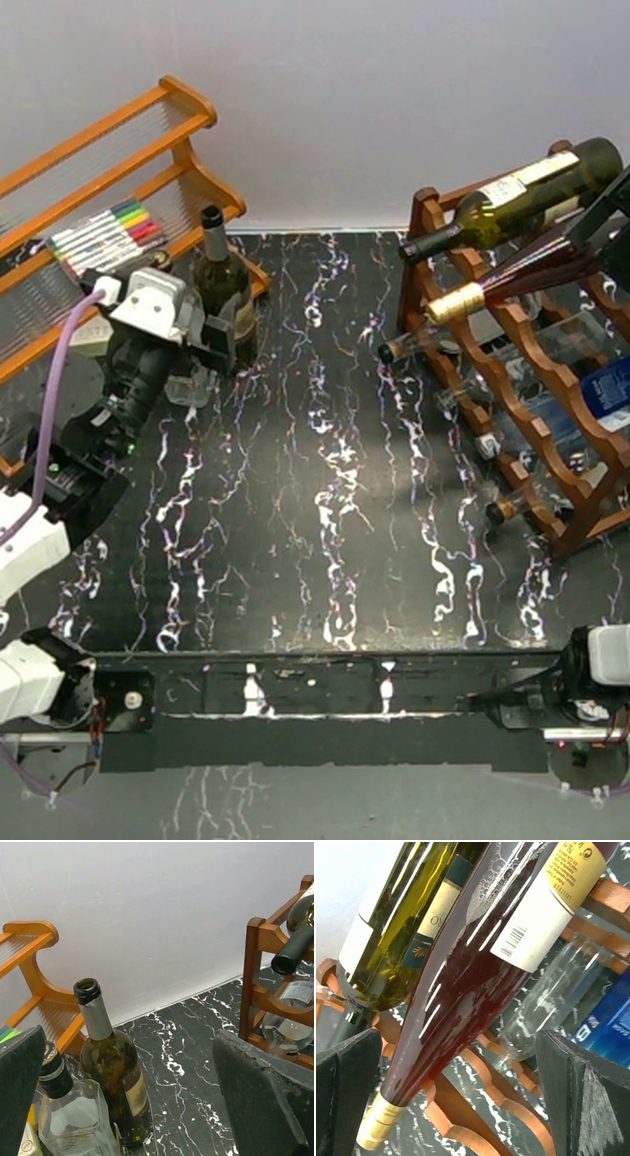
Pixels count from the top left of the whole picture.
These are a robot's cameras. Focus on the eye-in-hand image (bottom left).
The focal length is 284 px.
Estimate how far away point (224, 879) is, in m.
0.628
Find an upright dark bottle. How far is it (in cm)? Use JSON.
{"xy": [113, 1067], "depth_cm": 34.2}
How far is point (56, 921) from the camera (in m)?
0.546
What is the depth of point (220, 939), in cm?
70.3
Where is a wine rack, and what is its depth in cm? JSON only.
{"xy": [310, 1013], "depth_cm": 41.3}
